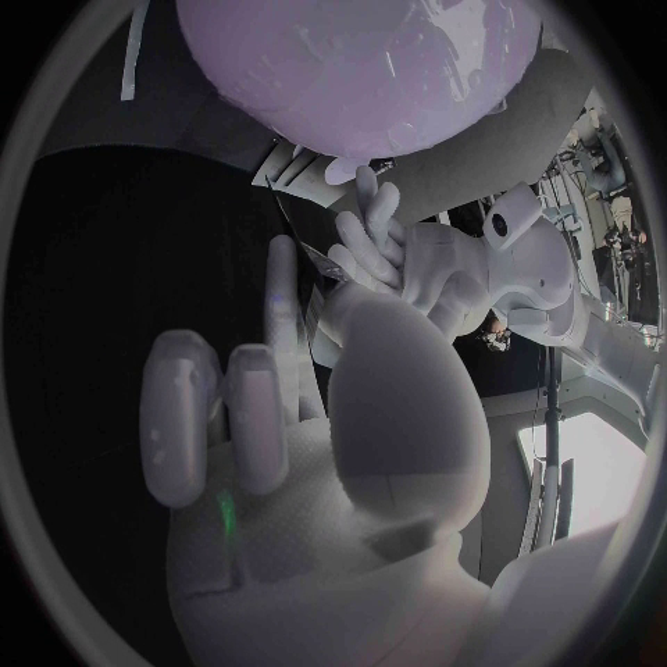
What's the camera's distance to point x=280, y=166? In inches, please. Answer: 9.2 in.
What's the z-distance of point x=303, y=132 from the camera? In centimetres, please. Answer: 6.5 cm.
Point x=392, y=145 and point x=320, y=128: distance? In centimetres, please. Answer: 3.2 cm.
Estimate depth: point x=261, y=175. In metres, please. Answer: 0.239 m.
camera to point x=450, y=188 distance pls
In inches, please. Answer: 14.6 in.
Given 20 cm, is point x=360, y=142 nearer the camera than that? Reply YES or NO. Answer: YES.
